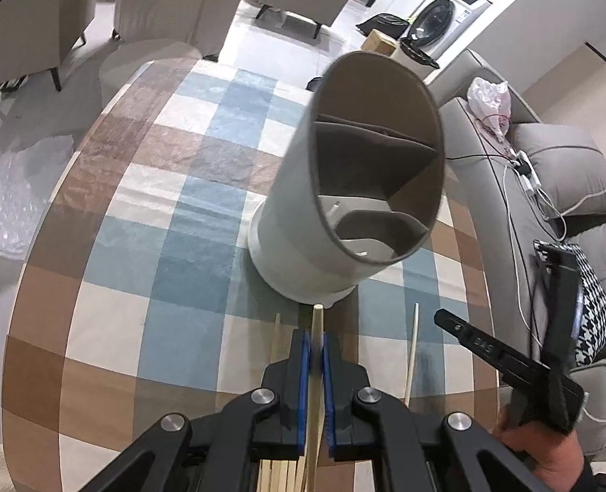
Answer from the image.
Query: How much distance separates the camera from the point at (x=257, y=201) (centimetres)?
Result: About 28.2 cm.
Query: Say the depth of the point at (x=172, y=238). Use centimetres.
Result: About 23.0 cm.
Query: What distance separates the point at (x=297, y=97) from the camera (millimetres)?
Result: About 391 mm.
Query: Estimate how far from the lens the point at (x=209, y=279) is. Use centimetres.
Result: About 22.9 cm.
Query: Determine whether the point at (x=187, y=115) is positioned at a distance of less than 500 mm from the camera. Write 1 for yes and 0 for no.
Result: 1
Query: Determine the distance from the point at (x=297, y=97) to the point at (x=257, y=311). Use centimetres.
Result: About 31.8 cm.
